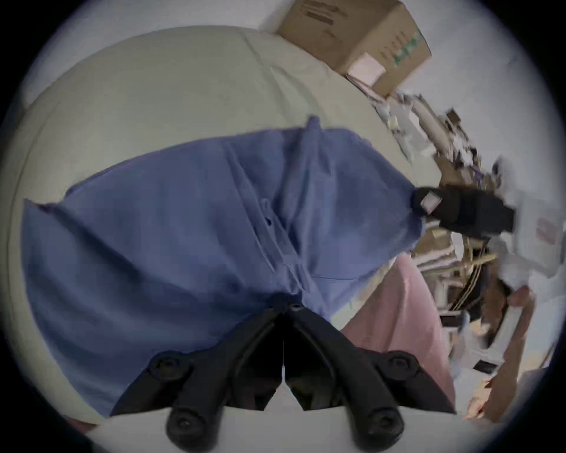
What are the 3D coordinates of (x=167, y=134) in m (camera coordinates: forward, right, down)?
(0.113, -0.105, -0.085)

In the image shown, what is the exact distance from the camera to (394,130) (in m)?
0.406

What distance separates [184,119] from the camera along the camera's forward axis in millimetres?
124

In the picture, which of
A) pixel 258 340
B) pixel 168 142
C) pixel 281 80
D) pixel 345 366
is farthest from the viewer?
pixel 281 80

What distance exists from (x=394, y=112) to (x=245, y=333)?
84.8 centimetres

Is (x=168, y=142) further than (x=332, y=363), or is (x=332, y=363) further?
(x=168, y=142)

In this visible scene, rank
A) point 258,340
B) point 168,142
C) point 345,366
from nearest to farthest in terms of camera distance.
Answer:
1. point 345,366
2. point 258,340
3. point 168,142

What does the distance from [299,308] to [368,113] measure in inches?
18.33

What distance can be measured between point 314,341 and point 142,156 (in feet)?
0.570

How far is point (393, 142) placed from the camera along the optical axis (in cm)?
33.7

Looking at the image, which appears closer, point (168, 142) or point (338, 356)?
point (338, 356)

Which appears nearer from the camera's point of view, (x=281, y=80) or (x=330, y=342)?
(x=330, y=342)

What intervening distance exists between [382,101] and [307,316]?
0.843 metres

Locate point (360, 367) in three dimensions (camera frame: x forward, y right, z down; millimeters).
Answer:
(42, 28, 50)

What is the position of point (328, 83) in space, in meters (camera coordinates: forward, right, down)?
(0.304, 0.112, -0.355)

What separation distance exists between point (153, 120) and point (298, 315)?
20.4 centimetres

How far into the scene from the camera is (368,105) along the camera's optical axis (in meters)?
0.377

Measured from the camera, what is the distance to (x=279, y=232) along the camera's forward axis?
13.1 cm

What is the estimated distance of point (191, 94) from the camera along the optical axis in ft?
0.444

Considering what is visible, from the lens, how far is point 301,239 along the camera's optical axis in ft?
0.448

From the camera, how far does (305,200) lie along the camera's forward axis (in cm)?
14.5

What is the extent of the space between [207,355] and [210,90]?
0.248 m

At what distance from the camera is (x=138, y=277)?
0.269ft
